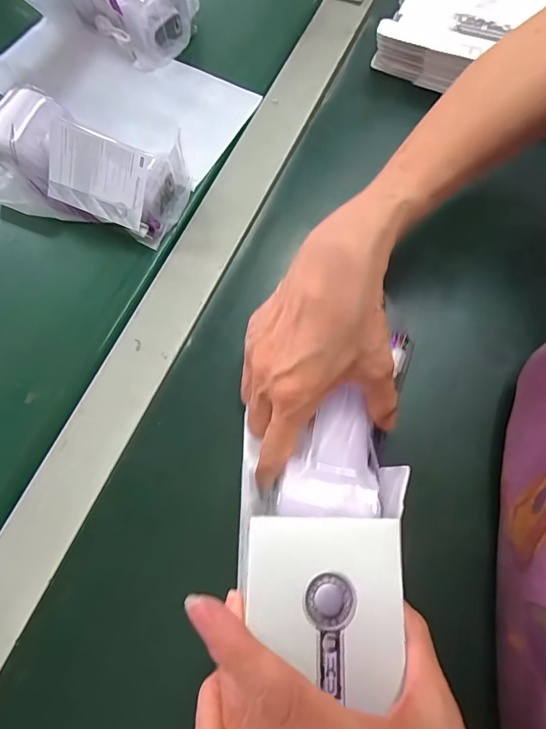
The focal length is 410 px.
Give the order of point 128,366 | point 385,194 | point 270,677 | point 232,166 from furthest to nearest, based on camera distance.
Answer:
point 232,166
point 128,366
point 385,194
point 270,677

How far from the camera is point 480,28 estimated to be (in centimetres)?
33.5

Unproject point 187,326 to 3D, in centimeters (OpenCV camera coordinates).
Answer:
(-6.7, -3.2, 32.9)

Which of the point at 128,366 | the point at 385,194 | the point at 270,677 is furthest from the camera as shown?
the point at 128,366

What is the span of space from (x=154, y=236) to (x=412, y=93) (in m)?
0.29

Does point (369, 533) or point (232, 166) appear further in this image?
point (232, 166)

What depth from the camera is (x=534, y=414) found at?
26.4 centimetres

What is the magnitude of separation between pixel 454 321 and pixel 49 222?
36.0 cm

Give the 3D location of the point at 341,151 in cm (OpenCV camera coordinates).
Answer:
(6.5, -20.3, 37.7)

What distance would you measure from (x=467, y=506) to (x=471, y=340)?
0.413ft

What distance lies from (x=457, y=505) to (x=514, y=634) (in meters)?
0.09

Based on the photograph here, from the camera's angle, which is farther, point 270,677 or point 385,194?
point 385,194

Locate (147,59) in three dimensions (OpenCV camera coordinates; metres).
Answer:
(-0.131, -0.317, 0.408)

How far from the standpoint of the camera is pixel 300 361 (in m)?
0.23

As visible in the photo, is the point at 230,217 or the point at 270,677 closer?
the point at 270,677

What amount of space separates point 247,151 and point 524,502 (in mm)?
346

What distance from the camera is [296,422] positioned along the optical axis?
0.24m

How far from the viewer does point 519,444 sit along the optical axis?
0.898 feet

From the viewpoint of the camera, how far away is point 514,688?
0.24m

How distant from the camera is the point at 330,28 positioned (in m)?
0.40

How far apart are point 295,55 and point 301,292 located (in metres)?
0.31

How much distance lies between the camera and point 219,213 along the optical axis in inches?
13.87

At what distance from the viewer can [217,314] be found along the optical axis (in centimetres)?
33.6
